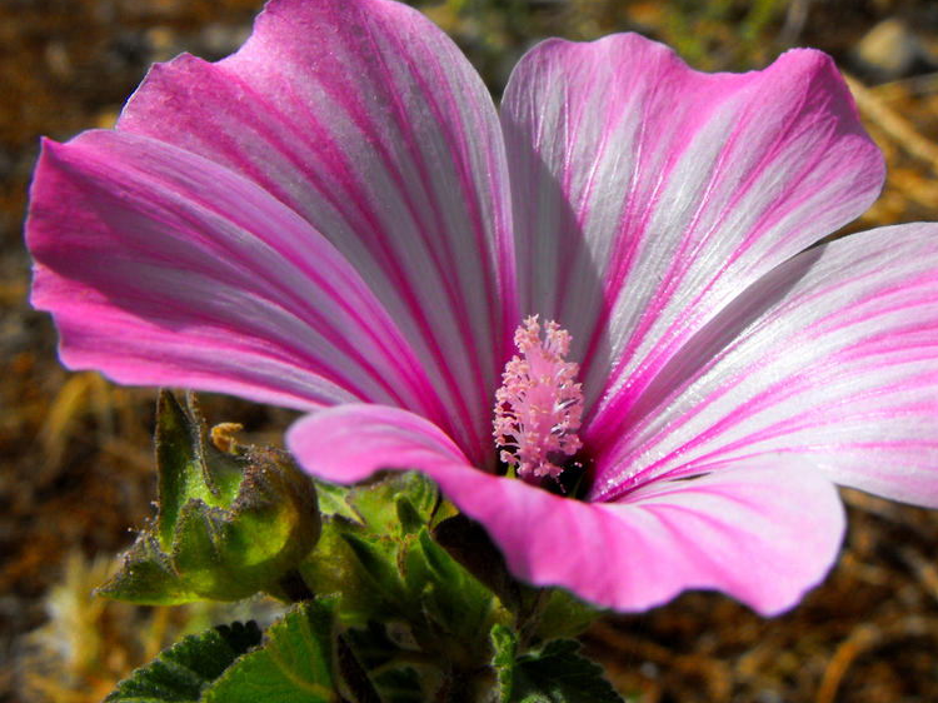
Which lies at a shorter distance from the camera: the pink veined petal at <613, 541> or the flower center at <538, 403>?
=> pink veined petal
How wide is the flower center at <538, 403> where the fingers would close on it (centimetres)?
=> 0.6
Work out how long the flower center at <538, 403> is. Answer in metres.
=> 0.011
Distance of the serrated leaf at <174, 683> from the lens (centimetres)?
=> 10.6
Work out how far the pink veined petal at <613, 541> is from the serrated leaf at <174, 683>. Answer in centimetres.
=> 2.9
